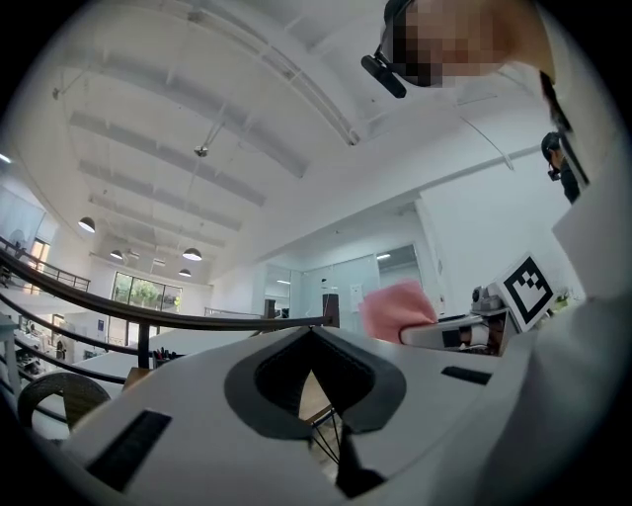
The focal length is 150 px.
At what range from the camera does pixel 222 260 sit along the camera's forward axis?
18.022ft

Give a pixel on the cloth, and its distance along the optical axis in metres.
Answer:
(397,308), 0.186 metres

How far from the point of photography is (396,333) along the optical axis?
0.18m

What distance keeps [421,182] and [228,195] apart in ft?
13.86

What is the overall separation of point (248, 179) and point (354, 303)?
413.7 cm

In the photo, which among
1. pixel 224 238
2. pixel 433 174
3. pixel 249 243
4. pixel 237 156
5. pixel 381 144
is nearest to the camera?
pixel 433 174

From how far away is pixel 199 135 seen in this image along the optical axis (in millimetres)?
1993

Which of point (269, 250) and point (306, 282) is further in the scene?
point (306, 282)

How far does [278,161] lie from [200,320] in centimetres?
285.1

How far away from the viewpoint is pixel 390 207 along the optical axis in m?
1.70

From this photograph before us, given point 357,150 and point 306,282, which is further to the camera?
point 306,282

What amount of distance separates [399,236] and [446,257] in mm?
2602

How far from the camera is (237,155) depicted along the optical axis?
8.482 feet

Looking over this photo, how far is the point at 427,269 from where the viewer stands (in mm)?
2855

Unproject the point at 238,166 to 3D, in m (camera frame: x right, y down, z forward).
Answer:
(-1.717, -1.959, 2.852)

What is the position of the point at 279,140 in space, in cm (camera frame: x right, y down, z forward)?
(-65.7, -210.0, 234.8)

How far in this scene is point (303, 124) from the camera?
206.3cm

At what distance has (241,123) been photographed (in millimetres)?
1919
